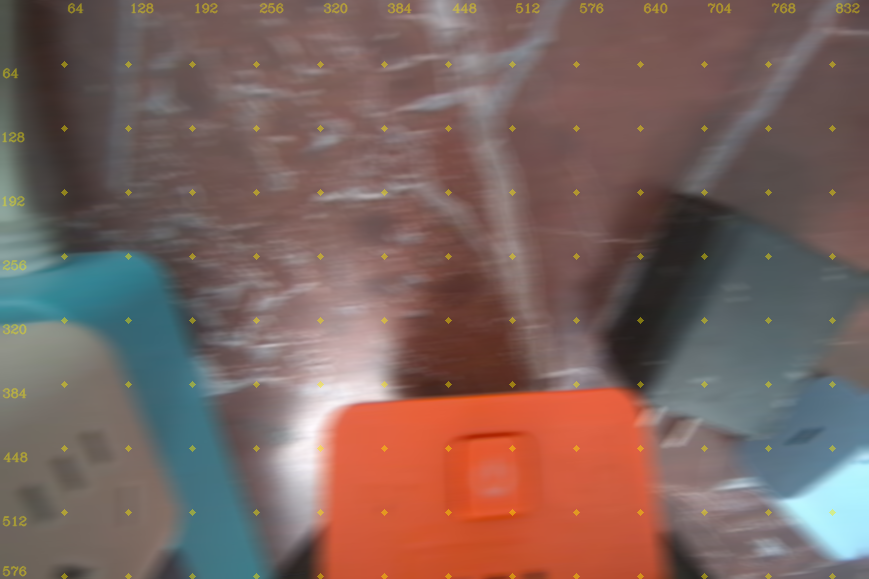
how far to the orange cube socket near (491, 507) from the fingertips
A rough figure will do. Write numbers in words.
Three centimetres.

